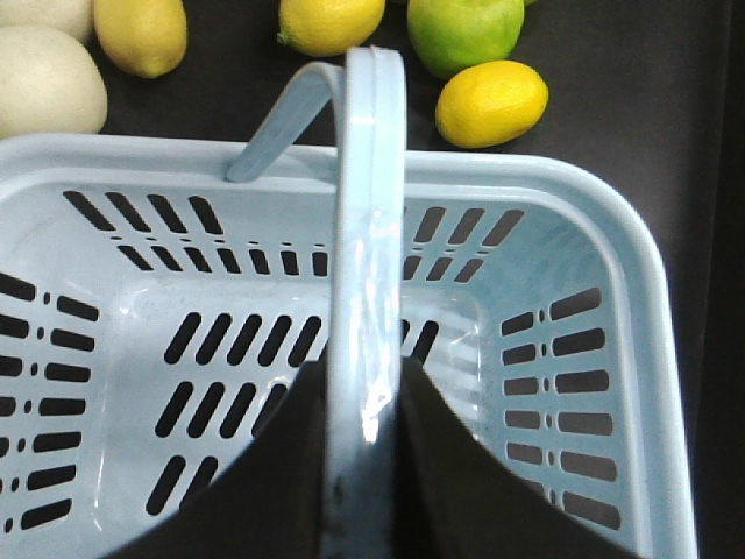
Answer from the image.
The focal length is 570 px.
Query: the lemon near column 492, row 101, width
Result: 2.1 inches
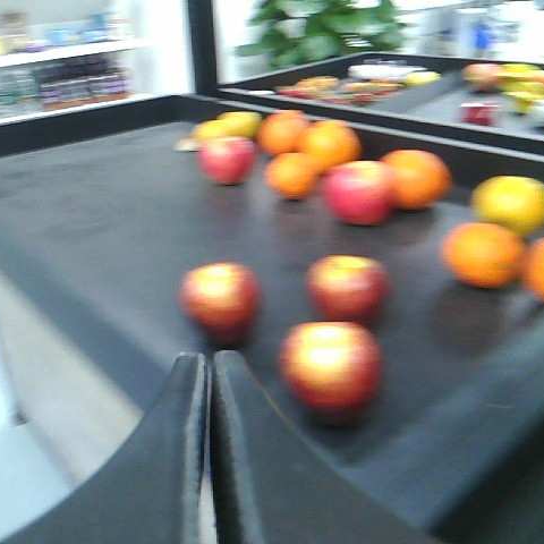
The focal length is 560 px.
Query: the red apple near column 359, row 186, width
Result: 3.8 inches
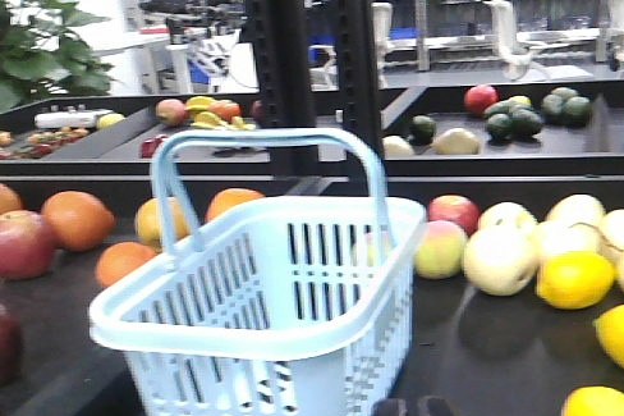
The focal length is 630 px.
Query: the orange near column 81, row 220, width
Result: 3.2 inches
